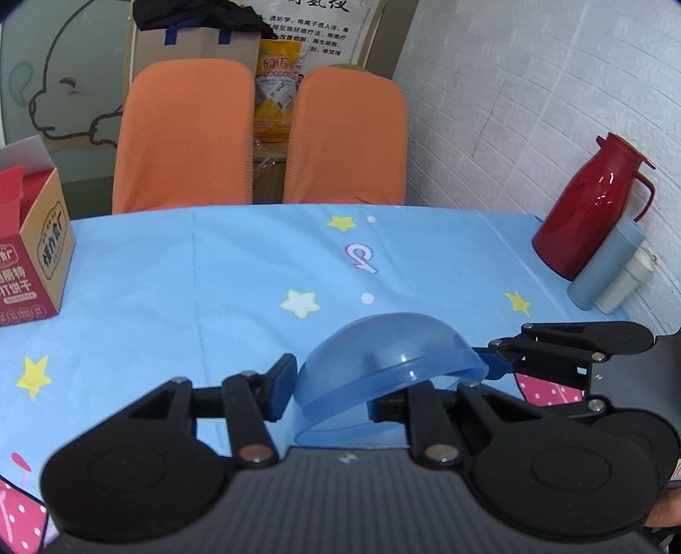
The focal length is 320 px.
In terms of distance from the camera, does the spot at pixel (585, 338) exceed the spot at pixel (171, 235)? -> Nope.
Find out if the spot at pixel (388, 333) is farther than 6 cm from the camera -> Yep.
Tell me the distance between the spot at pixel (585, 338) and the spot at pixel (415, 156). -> ~107.3 cm.
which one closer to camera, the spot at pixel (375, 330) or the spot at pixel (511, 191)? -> The spot at pixel (375, 330).
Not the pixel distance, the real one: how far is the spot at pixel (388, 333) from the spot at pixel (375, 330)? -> ~0.6 cm.
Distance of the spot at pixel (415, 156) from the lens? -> ~108.0 cm.
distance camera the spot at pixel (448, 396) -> ~9.7 cm.
